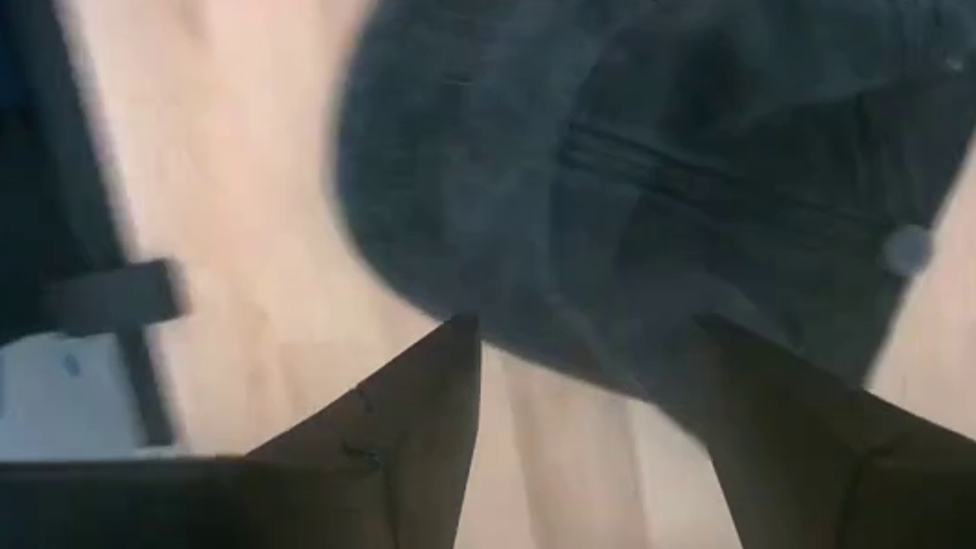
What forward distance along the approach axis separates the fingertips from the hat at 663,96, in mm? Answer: ~96 mm.
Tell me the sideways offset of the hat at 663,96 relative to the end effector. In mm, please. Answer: 30 mm right.
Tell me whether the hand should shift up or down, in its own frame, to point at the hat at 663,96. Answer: Up.
